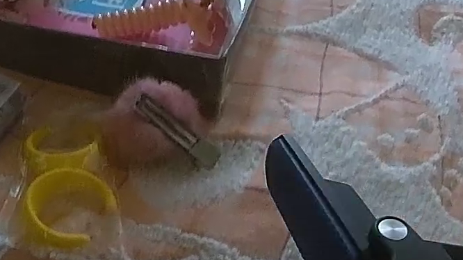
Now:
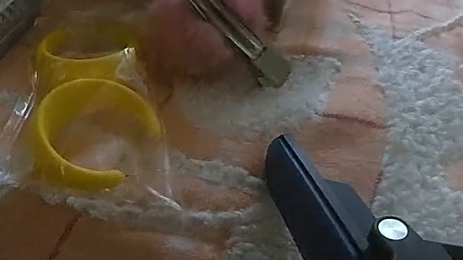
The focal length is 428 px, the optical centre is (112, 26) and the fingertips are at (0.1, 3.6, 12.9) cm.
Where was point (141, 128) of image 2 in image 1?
[102, 204]
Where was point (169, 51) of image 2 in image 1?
[123, 146]
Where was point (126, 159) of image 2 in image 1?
[91, 226]
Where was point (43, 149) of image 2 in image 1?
[31, 220]
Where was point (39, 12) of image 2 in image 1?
[24, 112]
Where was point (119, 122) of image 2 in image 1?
[86, 199]
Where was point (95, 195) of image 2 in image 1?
[70, 252]
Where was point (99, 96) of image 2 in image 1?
[71, 181]
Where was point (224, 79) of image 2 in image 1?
[168, 163]
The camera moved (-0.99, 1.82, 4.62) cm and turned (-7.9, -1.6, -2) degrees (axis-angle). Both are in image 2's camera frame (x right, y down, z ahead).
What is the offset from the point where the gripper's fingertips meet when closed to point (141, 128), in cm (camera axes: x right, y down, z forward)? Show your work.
In image 1: (102, 204)
Lens distortion: significant, but it mostly cancels in the depth
With the camera's turn undone = (102, 204) rotated by (7.9, 1.6, 2) degrees = (109, 138)
Parallax in x = 109 - 141 = -32 px
Pixels from centre = 109 - 112 = -3 px
Depth = (focal length * move right - pixels from centre * move ahead) / parallax = (428 * (-0.99) - (-3) * 4.62) / (-32) = (-423.72 - (-13.86)) / (-32) = -409.86 / (-32) = 12.8 cm
Right of the camera = (x - centre x) * depth / focal length = (141 - 112) * 12.8 / 428 = 0.9 cm
Down from the camera = (y - centre y) * depth / focal length = (128 - 26) * 12.8 / 428 = 3.1 cm
Offset = (right, down, depth) - fingertips = (0.9, 3.1, 12.8) - (0.1, 3.6, 12.9) = (0.8, -0.5, -0.1) cm
Between the fingers? yes
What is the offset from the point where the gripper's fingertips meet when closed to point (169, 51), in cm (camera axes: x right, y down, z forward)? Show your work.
In image 1: (123, 146)
Lens distortion: small
With the camera's turn undone = (123, 146) rotated by (7.9, 1.6, 2) degrees = (131, 85)
Parallax in x = 131 - 169 = -38 px
Pixels from centre = 131 - 112 = 19 px
Depth = (focal length * move right - pixels from centre * move ahead) / parallax = (428 * (-0.99) - 19 * 4.62) / (-38) = (-423.72 - 87.78) / (-38) = -511.5 / (-38) = 13.5 cm
Right of the camera = (x - centre x) * depth / focal length = (169 - 112) * 13.5 / 428 = 1.8 cm
Down from the camera = (y - centre y) * depth / focal length = (51 - 26) * 13.5 / 428 = 0.8 cm
Offset = (right, down, depth) - fingertips = (1.8, 0.8, 13.5) - (0.1, 3.6, 12.9) = (1.7, -2.8, 0.6) cm
Between the fingers? no
